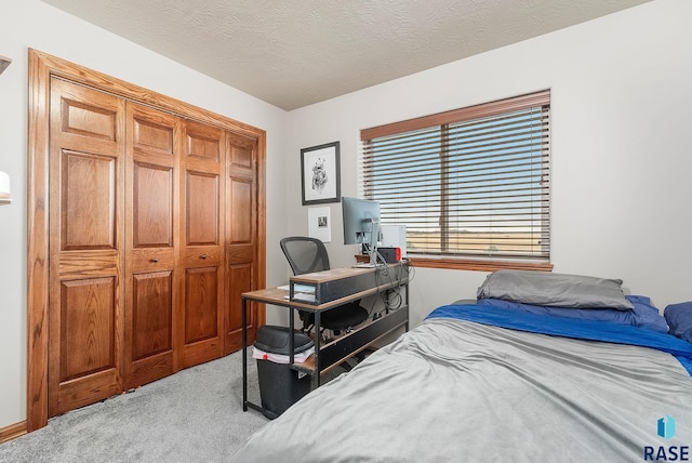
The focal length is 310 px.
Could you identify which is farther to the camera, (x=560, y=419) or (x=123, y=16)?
(x=123, y=16)

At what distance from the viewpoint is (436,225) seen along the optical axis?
2.95 m

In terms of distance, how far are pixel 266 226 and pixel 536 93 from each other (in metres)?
2.84

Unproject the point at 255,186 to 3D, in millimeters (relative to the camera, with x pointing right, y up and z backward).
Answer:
(-1003, 498, -3463)

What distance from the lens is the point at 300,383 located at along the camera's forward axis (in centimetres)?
201

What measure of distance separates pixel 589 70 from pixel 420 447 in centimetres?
271

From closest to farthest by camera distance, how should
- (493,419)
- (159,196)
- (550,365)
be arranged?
(493,419), (550,365), (159,196)

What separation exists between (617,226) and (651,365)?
134 centimetres

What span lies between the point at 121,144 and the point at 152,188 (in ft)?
1.28

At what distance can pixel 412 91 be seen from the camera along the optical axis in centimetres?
296

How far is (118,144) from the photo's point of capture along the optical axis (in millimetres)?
2377

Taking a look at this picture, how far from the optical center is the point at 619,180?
6.98ft

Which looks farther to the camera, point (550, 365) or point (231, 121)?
point (231, 121)

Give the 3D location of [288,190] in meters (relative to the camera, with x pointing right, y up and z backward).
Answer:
(-0.72, 0.50, -3.86)

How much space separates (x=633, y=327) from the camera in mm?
1560

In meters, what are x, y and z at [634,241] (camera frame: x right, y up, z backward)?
(1.93, -0.07, -2.09)

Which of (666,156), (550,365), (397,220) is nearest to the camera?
(550,365)

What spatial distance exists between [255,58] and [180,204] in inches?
56.4

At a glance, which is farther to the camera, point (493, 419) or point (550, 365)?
point (550, 365)

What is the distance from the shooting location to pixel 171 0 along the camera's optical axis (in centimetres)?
199

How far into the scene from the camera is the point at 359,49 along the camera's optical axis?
8.32 feet

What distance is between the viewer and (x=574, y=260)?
228 centimetres

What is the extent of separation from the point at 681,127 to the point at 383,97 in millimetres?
2205
